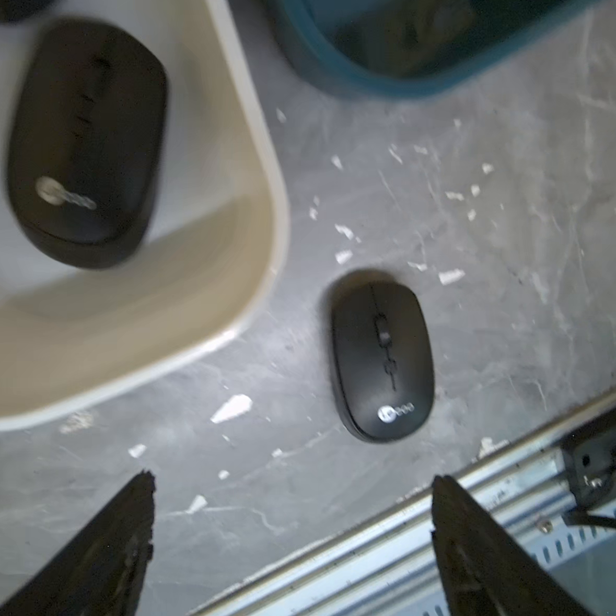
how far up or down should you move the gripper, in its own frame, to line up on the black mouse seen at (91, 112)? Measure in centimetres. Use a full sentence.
The up/down move of the end effector in its own frame that lines it up with the black mouse seen at (91, 112) is 8.7 cm up.

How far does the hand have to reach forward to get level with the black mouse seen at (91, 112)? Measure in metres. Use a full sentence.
Measured along the approach axis, the fingertips are short of the black mouse seen at (91, 112) by 0.097 m.

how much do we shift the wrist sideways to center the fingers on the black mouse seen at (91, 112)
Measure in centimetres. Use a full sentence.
The lateral shift required before the jaws line up with the black mouse seen at (91, 112) is 8.0 cm left.

